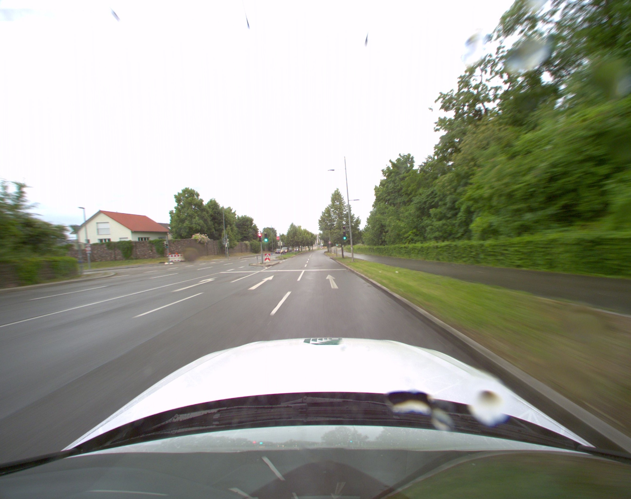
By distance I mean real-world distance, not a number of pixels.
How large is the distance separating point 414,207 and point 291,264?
519 inches

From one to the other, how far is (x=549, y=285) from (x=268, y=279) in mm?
9642

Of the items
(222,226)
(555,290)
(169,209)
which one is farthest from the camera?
(222,226)

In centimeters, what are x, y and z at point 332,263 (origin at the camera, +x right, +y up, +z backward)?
(112, -141, -2124)

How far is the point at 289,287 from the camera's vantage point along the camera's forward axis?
29.0ft

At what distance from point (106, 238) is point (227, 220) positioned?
71.8ft

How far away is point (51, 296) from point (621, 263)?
711 inches

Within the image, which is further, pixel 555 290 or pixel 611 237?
pixel 611 237

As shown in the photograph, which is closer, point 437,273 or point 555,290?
point 555,290

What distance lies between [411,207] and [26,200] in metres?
31.3

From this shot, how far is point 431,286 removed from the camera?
7268 millimetres

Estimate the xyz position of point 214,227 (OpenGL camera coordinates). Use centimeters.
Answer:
(-2439, 475, -5447)

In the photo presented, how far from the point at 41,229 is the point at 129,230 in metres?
34.5

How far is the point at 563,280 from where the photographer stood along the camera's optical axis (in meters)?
5.93

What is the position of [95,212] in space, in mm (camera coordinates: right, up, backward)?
(-39823, 6200, -41937)

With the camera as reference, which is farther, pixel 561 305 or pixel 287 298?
pixel 287 298

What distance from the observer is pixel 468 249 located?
13.3 meters

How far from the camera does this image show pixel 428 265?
43.2 ft

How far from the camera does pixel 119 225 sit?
4236 cm

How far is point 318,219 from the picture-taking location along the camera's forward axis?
32.8 metres

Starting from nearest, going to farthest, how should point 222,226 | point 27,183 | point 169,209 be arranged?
1. point 27,183
2. point 169,209
3. point 222,226

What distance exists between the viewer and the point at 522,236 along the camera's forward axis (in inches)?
372

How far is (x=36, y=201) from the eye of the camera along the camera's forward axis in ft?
47.4
